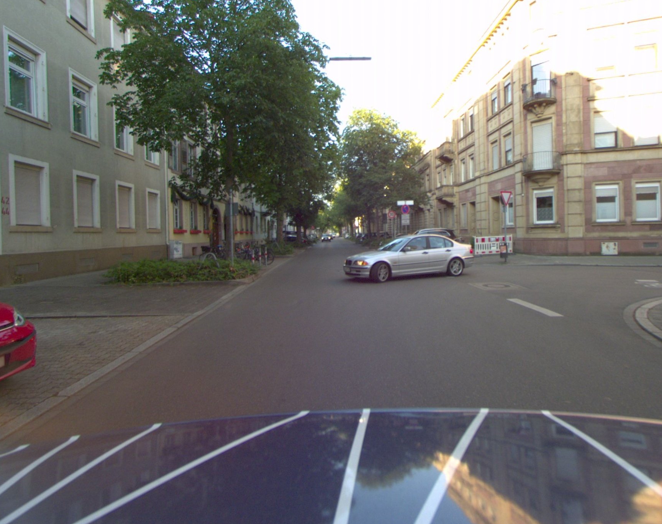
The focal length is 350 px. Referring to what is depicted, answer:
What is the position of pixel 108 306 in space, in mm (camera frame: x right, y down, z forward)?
(-5162, 1012, 8992)

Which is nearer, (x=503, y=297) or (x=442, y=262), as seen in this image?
(x=503, y=297)

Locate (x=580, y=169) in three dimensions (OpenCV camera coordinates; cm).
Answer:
(1223, -446, 1545)

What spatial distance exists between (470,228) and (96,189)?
22.6 meters

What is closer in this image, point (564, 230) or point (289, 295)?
point (289, 295)

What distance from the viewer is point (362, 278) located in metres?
10.2

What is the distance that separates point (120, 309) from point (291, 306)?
3904 mm

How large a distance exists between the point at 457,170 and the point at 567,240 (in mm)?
12951

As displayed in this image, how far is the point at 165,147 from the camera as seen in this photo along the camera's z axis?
11687mm

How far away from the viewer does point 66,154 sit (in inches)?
523

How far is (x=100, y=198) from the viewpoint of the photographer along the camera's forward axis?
15.1 metres

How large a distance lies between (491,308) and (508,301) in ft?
3.34

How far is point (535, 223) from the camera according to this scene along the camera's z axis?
1719 cm

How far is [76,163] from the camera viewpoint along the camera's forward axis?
13687 mm

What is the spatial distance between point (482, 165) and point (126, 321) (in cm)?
2202

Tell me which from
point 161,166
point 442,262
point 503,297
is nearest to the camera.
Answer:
point 503,297

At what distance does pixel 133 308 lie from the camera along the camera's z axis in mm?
8732

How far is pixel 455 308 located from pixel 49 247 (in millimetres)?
13155

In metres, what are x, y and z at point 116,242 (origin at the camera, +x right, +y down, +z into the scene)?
(-9.15, -0.91, 16.24)

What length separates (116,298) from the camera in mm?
9972

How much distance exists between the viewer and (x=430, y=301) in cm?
787

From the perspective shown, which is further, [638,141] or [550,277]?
[638,141]

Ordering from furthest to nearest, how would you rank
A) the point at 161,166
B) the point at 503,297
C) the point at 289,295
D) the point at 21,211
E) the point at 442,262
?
the point at 161,166, the point at 21,211, the point at 442,262, the point at 289,295, the point at 503,297
